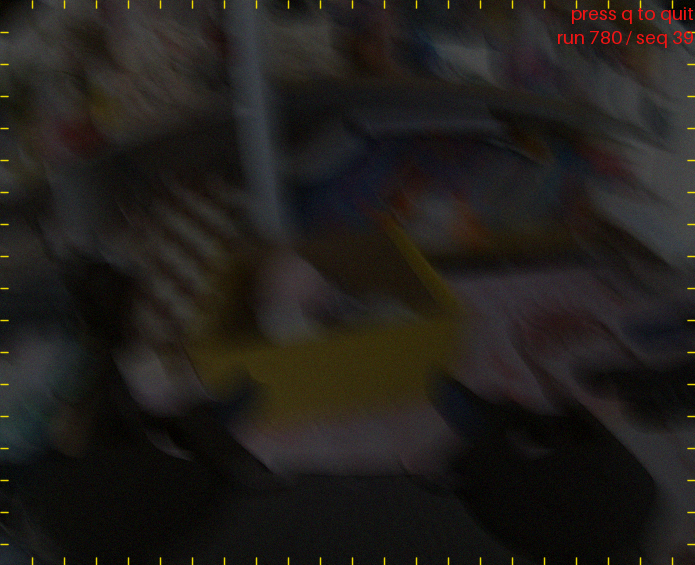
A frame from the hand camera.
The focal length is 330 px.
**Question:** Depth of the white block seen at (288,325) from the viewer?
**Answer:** 13.3 in.

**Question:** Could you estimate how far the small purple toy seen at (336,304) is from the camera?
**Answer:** 16.7 in.

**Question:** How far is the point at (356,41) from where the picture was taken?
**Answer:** 14.9 in.

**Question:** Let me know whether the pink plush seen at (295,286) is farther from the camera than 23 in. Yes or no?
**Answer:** No.

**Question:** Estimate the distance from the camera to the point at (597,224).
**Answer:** 22.5 in.

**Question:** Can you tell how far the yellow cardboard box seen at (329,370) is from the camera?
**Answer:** 11.0 in.

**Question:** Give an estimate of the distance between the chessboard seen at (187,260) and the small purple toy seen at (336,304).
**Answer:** 8.8 in.

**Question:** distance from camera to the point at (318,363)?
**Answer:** 10.7 in.

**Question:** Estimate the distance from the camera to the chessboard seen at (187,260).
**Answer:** 16.5 in.

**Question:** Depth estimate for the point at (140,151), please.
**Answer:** 23.3 in.

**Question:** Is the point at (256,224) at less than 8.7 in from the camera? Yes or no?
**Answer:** No.

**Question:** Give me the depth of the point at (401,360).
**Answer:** 11.4 in.

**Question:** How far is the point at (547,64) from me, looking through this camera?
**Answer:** 14.8 in.

